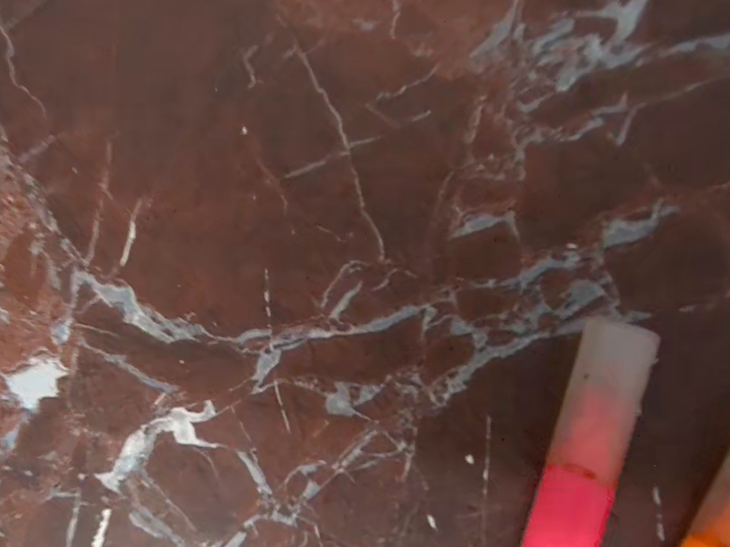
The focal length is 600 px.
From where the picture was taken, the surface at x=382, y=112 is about 18.2 cm away.
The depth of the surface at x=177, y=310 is 17.6 cm.
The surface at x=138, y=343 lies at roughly 17.5 cm from the camera.
